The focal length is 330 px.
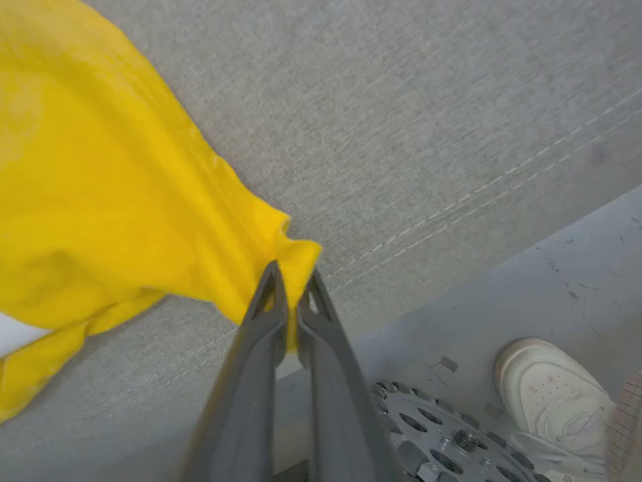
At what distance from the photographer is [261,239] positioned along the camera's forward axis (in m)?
0.121

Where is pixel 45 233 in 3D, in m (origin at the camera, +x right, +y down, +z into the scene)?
(-0.109, -0.003, 0.118)

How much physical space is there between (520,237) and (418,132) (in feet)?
0.202

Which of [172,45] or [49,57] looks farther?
[172,45]

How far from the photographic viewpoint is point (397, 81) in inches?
5.02

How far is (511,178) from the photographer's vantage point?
0.143 m

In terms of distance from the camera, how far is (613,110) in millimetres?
140

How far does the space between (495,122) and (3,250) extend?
20.0cm

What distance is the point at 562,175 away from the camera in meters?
0.143

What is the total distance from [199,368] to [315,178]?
0.102 metres

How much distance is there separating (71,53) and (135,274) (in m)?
0.088

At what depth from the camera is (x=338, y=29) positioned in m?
0.127

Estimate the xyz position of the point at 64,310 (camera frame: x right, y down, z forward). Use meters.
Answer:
(-0.109, 0.030, 0.127)

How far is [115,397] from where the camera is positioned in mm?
152

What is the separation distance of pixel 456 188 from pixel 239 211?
0.290 ft

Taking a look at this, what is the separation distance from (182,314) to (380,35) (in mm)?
138

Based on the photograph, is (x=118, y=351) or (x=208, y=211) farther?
(x=118, y=351)

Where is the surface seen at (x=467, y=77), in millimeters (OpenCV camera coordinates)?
(54, -61, 130)

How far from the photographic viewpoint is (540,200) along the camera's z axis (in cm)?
14.3

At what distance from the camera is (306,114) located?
0.130m
